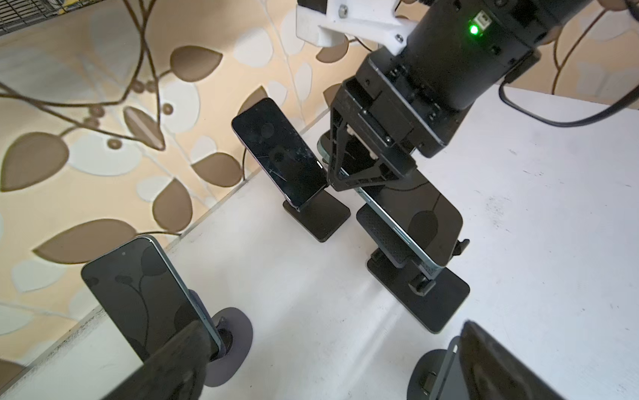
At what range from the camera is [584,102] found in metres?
0.409

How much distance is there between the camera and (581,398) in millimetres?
222

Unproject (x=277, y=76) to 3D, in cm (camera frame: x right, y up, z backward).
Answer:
(-8.7, 24.3, -52.9)

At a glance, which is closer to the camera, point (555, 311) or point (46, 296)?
point (555, 311)

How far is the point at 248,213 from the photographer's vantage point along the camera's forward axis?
1.590 feet

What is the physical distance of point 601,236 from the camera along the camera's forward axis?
0.289m

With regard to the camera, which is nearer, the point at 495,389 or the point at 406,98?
the point at 495,389

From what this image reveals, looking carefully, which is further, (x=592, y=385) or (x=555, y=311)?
(x=555, y=311)

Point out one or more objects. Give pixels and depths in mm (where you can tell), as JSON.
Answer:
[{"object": "phone", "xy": [415, 217], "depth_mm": 211}, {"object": "black stand", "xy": [431, 299]}]

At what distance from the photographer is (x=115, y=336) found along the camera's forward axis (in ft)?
1.342

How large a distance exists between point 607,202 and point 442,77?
36.2 cm

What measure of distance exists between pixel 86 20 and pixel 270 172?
0.284 meters

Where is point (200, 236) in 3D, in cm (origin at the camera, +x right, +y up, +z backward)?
(-21.9, -6.3, -48.3)

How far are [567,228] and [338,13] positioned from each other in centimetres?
36.8

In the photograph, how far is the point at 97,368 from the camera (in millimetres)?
387

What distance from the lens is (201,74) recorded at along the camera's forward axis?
43.5 cm

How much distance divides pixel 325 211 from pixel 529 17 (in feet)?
1.128

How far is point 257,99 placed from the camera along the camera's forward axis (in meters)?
0.520
